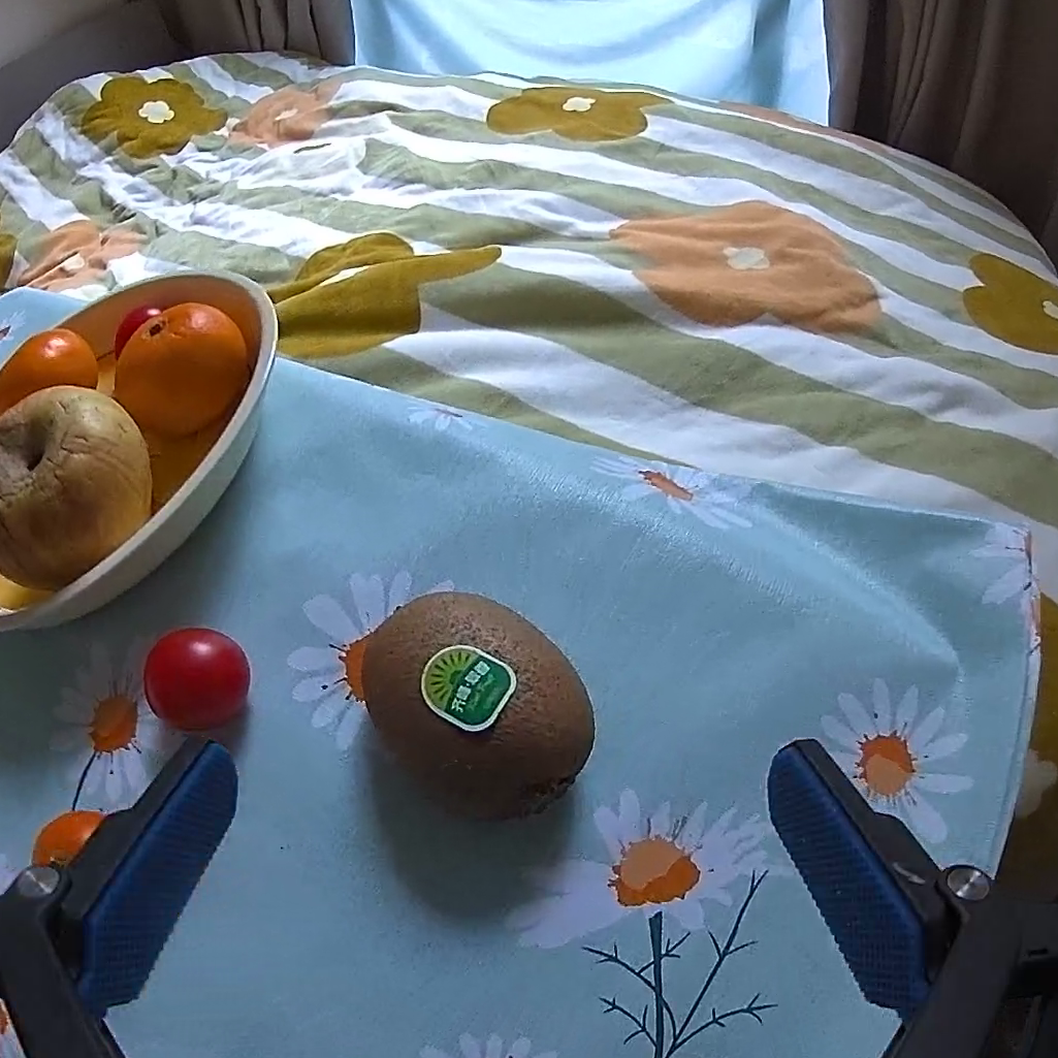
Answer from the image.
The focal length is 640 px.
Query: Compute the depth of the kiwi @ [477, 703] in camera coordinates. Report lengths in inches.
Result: 5.5in
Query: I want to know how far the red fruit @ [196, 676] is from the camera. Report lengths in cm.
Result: 16.3cm
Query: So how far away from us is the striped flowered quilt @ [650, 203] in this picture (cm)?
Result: 64.2cm
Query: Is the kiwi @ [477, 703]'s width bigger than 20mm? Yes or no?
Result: yes
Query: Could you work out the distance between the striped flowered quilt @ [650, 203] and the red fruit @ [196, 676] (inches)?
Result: 28.1in
